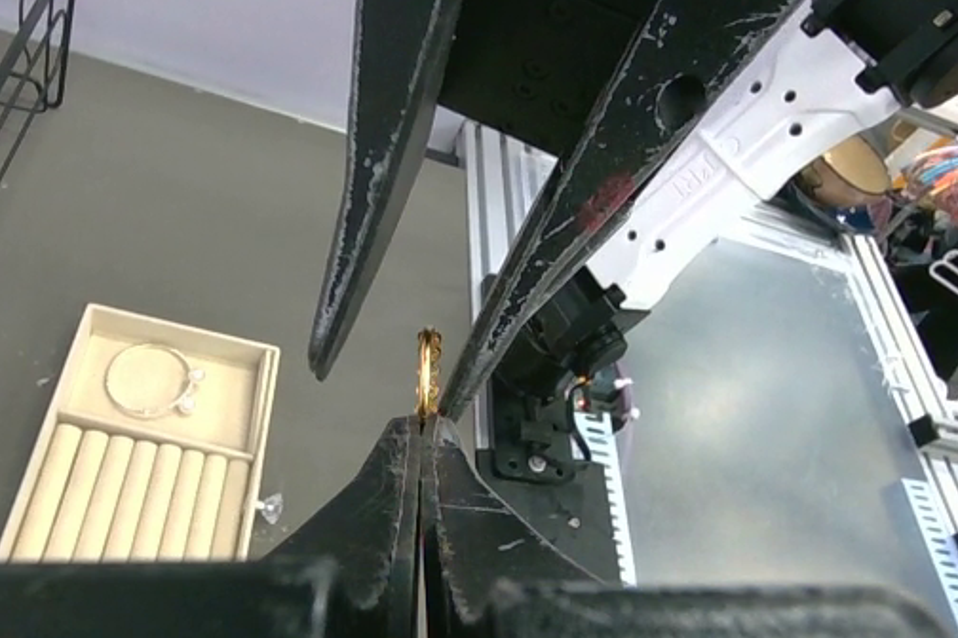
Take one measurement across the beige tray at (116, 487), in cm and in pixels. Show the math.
Real span ≈ 13.6 cm
Edge pixels: (40, 431), (259, 481)
Apparent span = √((259 − 40)² + (481 − 431)²) = 225 px
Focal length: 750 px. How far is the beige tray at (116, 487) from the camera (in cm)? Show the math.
Distance = focal length × real span / apparent span = 750 × 13.6 / 225 = 45.3 cm
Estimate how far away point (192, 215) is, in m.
0.606
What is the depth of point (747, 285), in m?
0.830
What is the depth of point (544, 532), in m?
0.557
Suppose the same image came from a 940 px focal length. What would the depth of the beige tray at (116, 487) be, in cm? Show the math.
Distance = focal length × real span / apparent span = 940 × 13.6 / 225 = 56.8 cm
